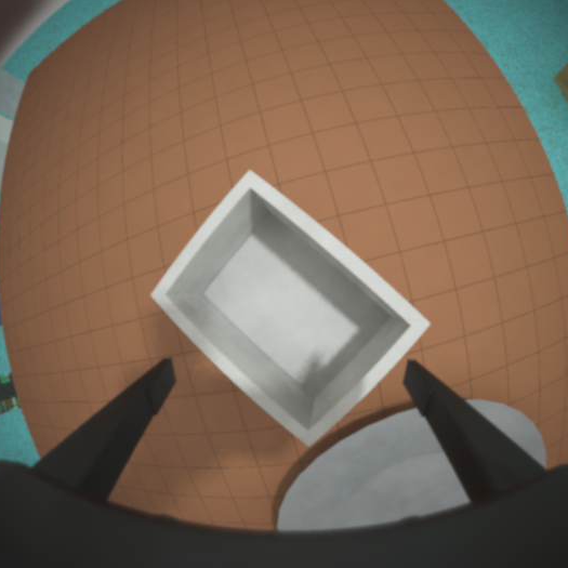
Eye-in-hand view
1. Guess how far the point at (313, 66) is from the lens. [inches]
8.2 in
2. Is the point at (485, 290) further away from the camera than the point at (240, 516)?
No
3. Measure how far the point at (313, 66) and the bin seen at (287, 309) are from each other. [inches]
8.6 in
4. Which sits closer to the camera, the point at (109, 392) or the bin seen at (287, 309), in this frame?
The bin seen at (287, 309)
